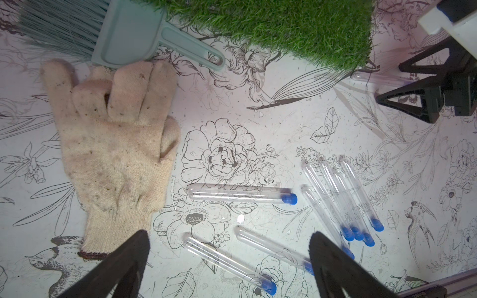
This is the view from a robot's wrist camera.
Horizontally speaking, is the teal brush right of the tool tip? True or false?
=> False
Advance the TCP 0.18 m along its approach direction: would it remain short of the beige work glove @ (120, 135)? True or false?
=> False
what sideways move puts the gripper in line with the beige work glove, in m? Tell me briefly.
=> 0.119 m left or so.
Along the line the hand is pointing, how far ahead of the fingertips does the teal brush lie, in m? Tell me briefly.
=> Close to 0.147 m.
